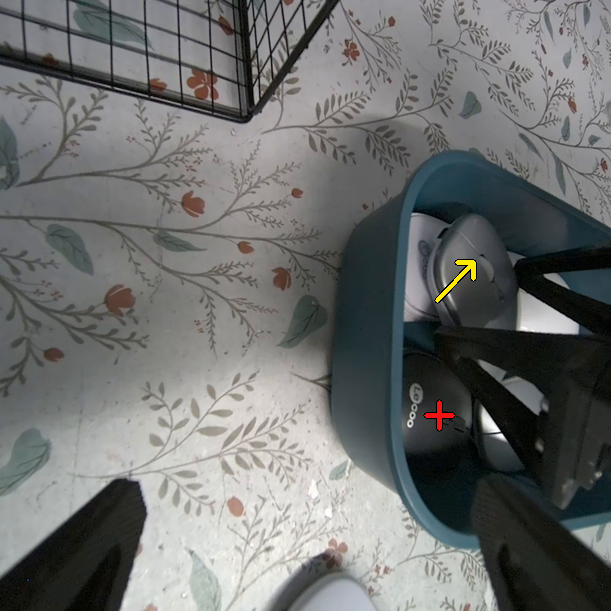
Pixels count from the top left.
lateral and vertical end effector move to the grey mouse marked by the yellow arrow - Right: 95 mm; up: 13 mm.
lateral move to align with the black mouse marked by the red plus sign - Right: 72 mm.
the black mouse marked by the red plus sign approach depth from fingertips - 77 mm.
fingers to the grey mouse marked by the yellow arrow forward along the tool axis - 120 mm.
